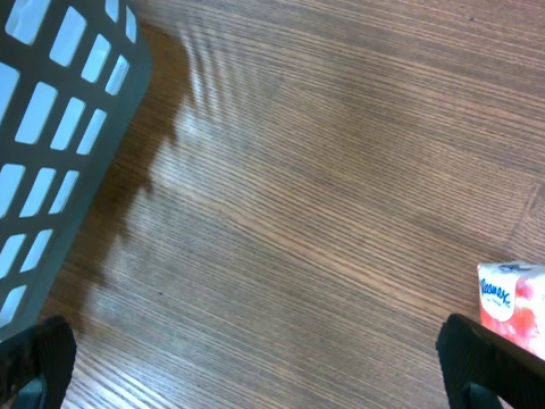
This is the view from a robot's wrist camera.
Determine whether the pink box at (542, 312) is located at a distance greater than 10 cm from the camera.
yes
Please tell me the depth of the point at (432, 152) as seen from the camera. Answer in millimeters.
225 mm
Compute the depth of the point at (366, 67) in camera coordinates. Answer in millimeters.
232 mm
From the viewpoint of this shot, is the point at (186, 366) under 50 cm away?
yes
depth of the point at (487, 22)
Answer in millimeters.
224 mm
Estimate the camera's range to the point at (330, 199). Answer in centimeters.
23.2 cm
